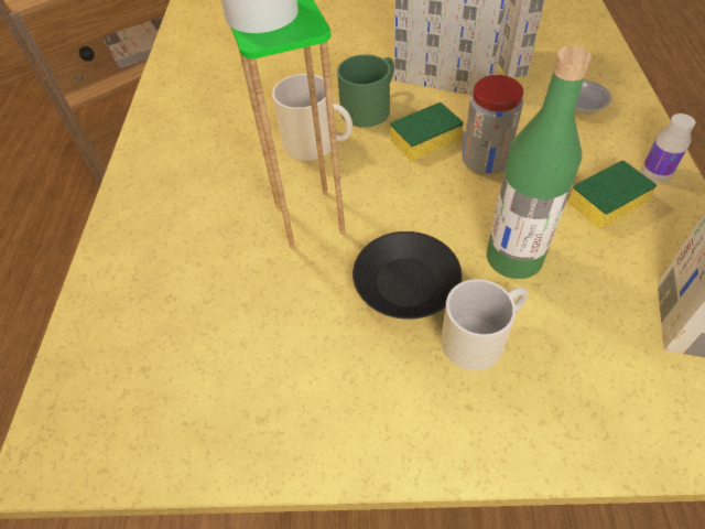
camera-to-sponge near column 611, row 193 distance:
761 mm
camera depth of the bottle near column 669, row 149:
769 mm
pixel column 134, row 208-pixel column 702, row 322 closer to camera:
Pixel column 702, row 322
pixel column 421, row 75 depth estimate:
973 mm
